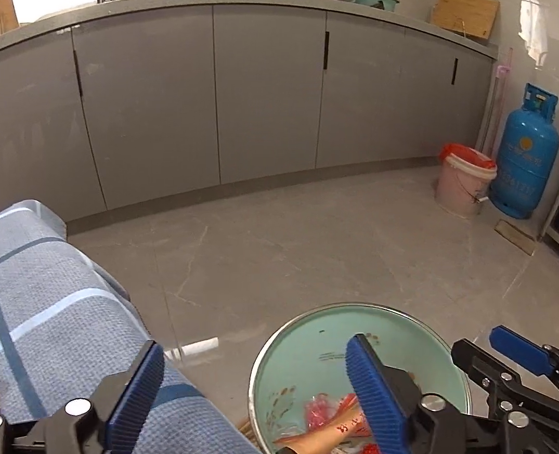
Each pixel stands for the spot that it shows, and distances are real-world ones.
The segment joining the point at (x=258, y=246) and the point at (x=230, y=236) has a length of 10.6 centimetres.
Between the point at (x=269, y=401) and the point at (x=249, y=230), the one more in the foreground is the point at (x=269, y=401).
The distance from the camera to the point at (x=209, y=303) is 83.1 centimetres.
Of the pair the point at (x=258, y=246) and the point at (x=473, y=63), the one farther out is the point at (x=473, y=63).
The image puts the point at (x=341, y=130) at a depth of 127.0 centimetres.
